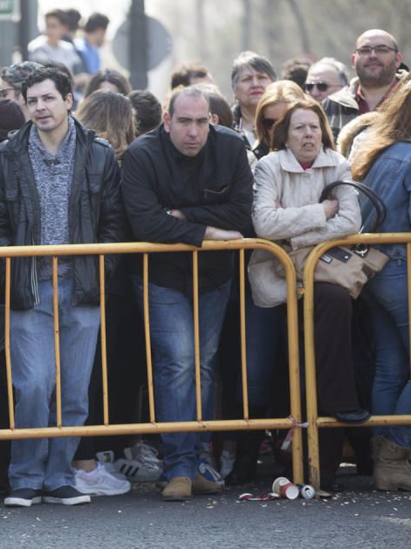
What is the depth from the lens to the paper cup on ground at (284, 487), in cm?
1557.0
